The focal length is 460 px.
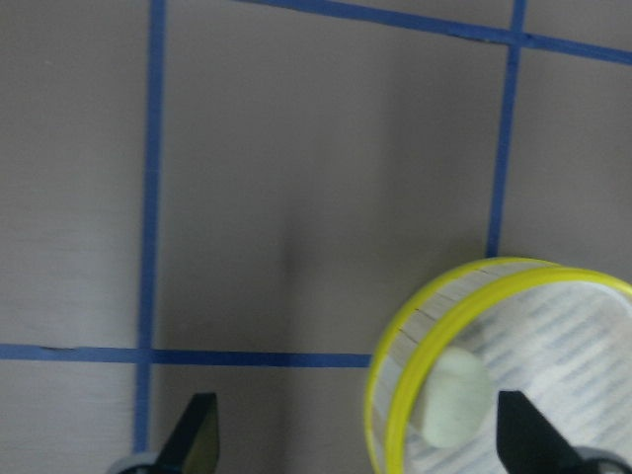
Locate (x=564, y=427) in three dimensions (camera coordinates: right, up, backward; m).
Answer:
(0.172, -0.134, -0.320)

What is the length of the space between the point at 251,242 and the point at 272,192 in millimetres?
38

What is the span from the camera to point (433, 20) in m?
0.324

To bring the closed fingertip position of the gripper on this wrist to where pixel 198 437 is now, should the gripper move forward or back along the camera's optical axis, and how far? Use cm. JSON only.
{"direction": "back", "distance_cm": 3.6}

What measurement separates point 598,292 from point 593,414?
0.287ft

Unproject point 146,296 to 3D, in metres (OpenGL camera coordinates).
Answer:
(-0.121, -0.042, -0.317)

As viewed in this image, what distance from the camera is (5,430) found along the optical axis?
30.9 cm

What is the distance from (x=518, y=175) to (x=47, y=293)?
345 mm

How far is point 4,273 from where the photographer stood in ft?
0.997

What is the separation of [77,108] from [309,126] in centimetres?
15.5

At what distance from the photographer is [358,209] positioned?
329 mm

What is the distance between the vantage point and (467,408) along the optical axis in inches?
11.70

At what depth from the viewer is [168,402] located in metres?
0.325

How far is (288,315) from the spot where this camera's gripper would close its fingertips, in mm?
173

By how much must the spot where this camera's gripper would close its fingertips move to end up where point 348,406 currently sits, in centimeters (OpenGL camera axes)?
(0.9, -6.9, -18.0)

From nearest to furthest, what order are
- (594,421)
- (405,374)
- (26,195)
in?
(405,374)
(26,195)
(594,421)

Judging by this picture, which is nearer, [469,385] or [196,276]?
[469,385]

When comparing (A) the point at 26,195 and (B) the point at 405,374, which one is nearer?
(B) the point at 405,374

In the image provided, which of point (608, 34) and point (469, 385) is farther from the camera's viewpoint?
point (608, 34)

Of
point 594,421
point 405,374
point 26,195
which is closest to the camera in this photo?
point 405,374

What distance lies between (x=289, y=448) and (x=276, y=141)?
0.225 m

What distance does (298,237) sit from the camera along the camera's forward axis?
326 mm

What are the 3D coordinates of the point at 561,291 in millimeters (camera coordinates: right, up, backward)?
(165, -38, -312)

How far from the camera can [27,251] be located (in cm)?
30.5

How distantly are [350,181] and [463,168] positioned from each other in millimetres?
85

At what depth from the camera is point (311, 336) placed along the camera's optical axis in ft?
1.093

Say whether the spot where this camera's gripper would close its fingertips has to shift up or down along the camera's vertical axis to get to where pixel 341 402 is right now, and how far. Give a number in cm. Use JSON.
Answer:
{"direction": "down", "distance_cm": 6.5}
